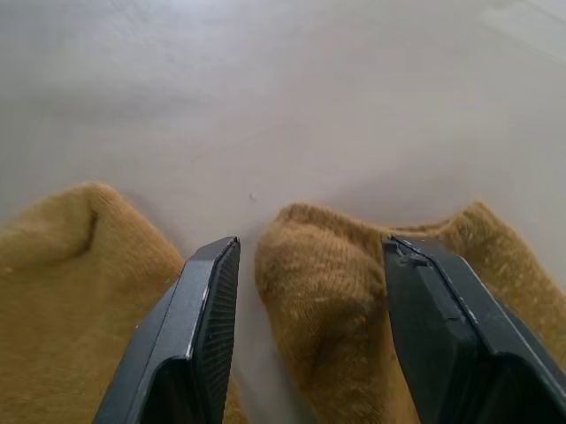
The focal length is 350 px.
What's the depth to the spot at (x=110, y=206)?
That's 4.5 inches.
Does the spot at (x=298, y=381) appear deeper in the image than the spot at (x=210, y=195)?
no
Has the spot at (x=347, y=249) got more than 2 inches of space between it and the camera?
yes
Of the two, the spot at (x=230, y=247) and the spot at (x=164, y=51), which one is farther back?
That's the spot at (x=164, y=51).
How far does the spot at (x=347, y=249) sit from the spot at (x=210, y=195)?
I get 2.2 inches.
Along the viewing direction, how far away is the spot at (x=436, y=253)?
Its depth is about 3.1 inches.
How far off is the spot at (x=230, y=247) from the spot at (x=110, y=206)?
roughly 1.9 inches
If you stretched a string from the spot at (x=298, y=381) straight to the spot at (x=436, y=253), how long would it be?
Approximately 1.8 inches.
